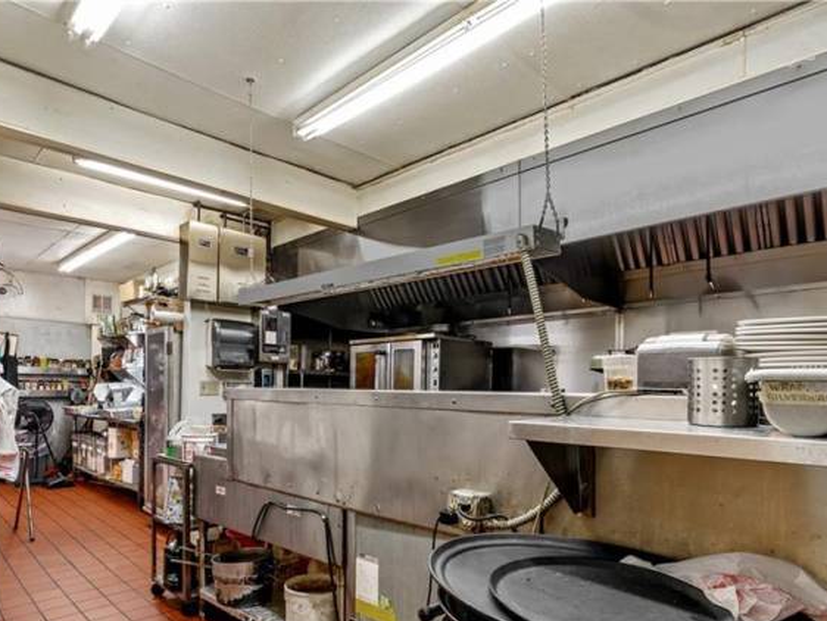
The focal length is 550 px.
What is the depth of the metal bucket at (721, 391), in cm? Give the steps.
Endpoints: (721, 355), (721, 428)
Physical span ≈ 15.6 cm
Span in the image = 428 - 355 = 73 px
Distance = focal length · physical span / span in the image = 550 · 15.6 / 73 = 117.5 cm
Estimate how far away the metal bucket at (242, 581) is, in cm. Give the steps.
Endpoints: (211, 577), (272, 577)
Physical span ≈ 31.3 cm
Span in the image = 272 - 211 = 61 px
Distance = focal length · physical span / span in the image = 550 · 31.3 / 61 = 282.2 cm
